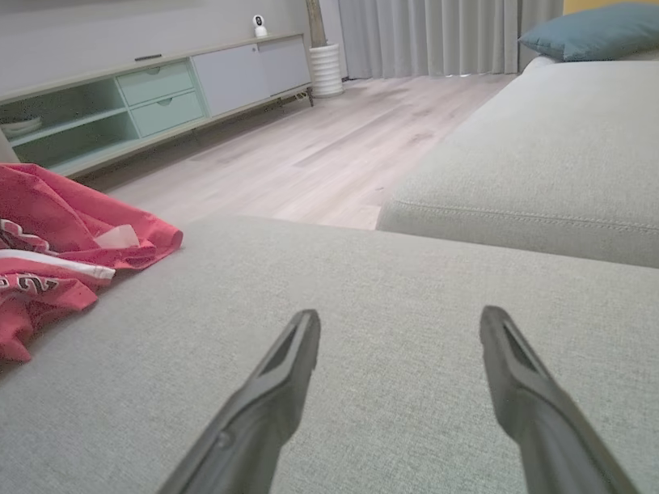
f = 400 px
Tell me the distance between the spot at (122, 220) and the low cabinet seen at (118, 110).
Around 1.91 meters, point to point.
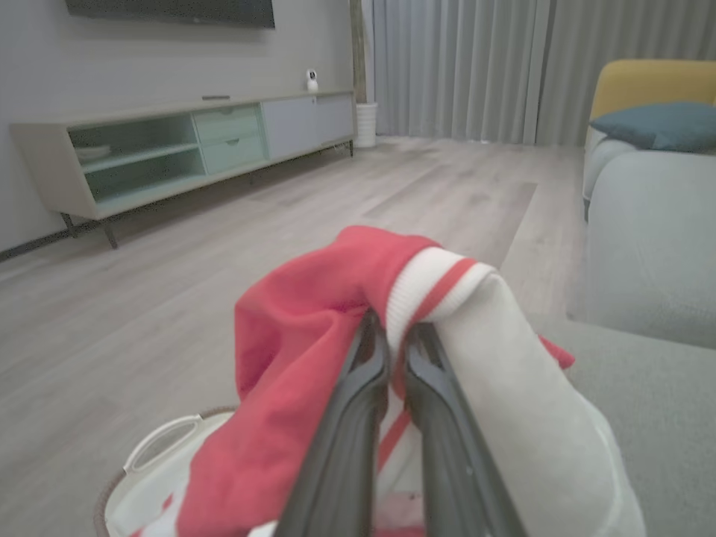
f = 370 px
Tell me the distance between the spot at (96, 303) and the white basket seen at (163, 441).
Around 0.86 meters, point to point.
